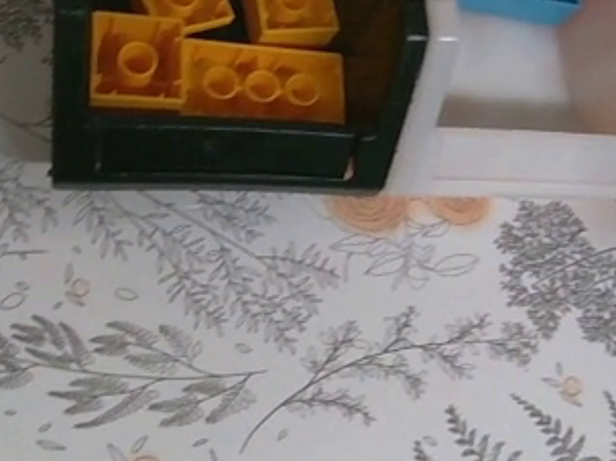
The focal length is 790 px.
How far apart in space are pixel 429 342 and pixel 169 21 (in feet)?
0.52

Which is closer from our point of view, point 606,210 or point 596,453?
point 596,453

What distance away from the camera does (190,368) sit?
0.949 feet

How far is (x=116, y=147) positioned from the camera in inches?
10.15

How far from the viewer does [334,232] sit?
1.047ft

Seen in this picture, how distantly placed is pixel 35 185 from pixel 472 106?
7.42 inches

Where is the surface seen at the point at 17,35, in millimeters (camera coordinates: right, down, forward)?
(-113, -76, 296)

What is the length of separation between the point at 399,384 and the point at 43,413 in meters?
0.13

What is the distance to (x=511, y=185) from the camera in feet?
1.02

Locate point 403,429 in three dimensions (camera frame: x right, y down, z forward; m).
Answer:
(0.036, 0.075, 0.310)

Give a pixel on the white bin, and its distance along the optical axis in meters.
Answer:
(537, 157), 0.308 meters

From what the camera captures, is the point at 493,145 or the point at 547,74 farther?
the point at 547,74

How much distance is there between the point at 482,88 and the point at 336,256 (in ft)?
0.35

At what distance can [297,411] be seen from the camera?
0.30m

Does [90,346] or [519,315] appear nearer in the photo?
[90,346]

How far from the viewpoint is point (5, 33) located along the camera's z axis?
0.29 metres

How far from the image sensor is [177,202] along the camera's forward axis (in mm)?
302

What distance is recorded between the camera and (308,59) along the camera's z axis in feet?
1.01
